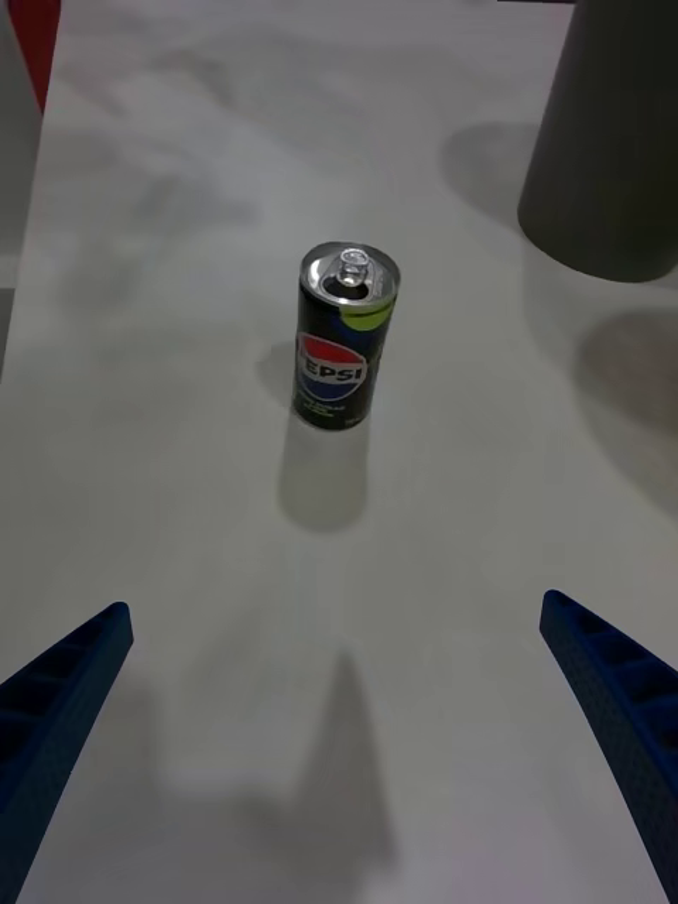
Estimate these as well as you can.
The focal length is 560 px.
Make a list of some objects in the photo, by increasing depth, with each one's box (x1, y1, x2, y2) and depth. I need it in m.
1. black pepsi can: [292, 242, 400, 431]; 0.272 m
2. dark gray cylinder: [518, 0, 678, 282]; 0.427 m

